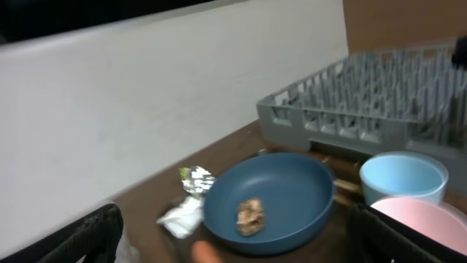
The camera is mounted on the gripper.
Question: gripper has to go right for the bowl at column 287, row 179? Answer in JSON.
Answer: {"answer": true}

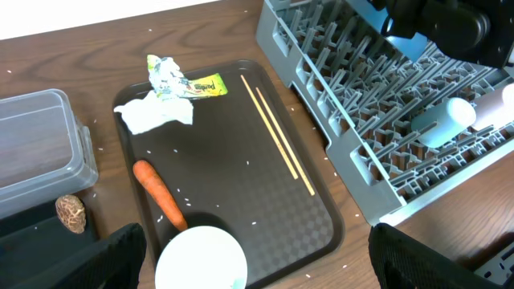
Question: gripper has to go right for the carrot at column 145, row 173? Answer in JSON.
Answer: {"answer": false}

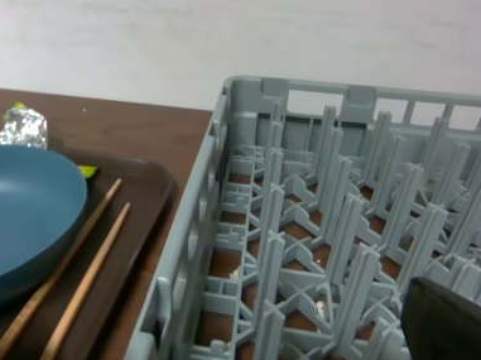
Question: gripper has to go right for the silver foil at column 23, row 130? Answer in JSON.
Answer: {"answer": false}

